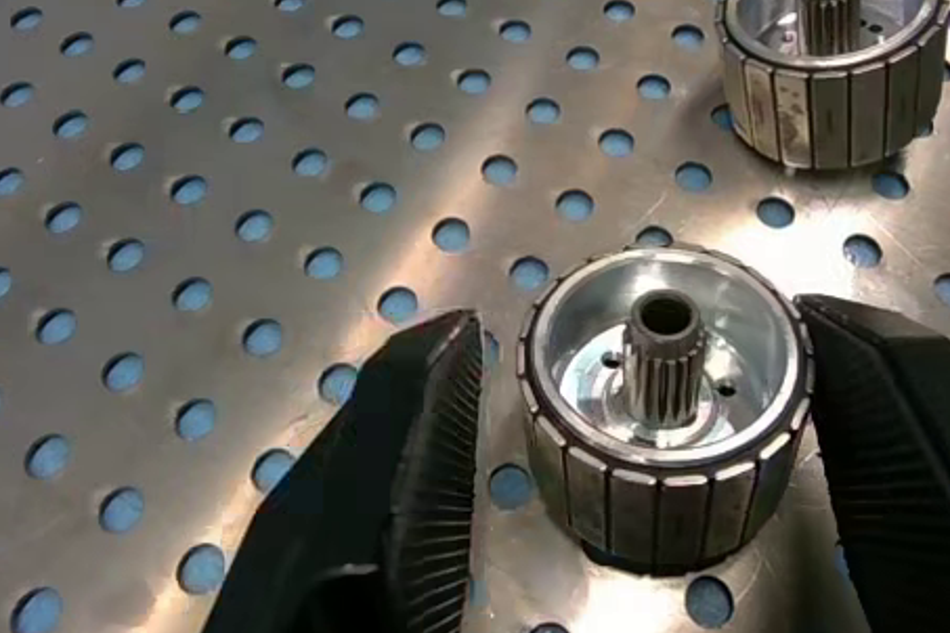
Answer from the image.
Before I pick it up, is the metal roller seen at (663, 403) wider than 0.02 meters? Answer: Yes
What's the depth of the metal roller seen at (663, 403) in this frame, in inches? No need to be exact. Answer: 4 inches
